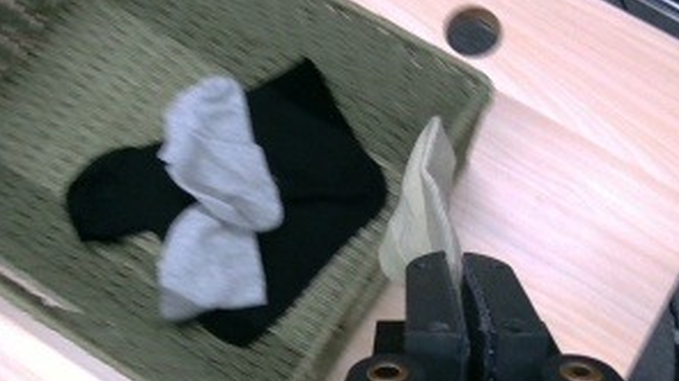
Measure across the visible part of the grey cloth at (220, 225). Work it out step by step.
Physical size ≈ 18.7 cm
Endpoints: (220, 76), (220, 308)
Size in the image = 308 − 76 = 232 px
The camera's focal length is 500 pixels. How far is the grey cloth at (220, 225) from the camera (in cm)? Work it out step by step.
Depth = focal length × physical size ÷ size in the image = 500 × 18.7 ÷ 232 = 40.3 cm
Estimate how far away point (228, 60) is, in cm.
42.5
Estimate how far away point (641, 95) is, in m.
0.42
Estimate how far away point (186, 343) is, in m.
0.39
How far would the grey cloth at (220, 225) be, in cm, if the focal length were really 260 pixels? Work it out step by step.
Depth = focal length × physical size ÷ size in the image = 260 × 18.7 ÷ 232 = 21.0 cm
